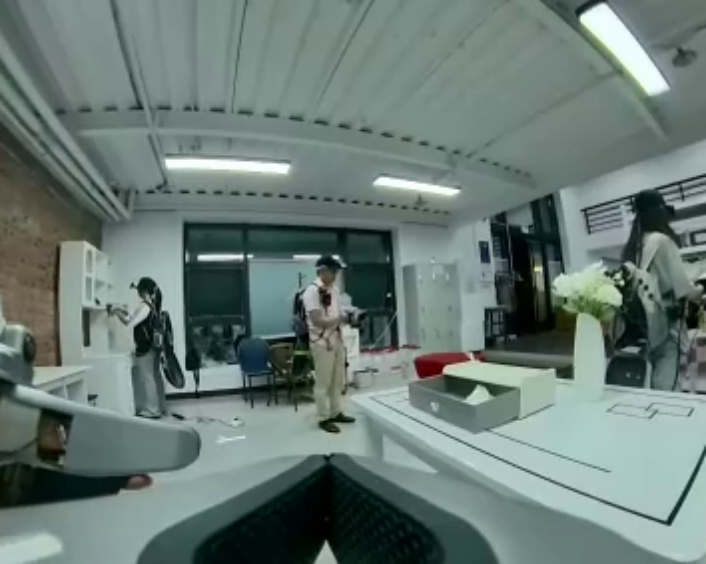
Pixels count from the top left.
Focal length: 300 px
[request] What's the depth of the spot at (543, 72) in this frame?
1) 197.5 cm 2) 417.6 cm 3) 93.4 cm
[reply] 1
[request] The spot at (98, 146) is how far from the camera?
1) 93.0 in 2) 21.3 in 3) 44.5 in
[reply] 1
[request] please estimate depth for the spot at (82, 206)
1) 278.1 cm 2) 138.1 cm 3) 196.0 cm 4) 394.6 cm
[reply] 1
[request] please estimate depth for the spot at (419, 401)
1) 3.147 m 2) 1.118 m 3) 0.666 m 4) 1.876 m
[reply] 3
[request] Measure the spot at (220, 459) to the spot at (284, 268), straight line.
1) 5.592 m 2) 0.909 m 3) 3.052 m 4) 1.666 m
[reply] 3
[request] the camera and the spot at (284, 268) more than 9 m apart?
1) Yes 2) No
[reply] 2
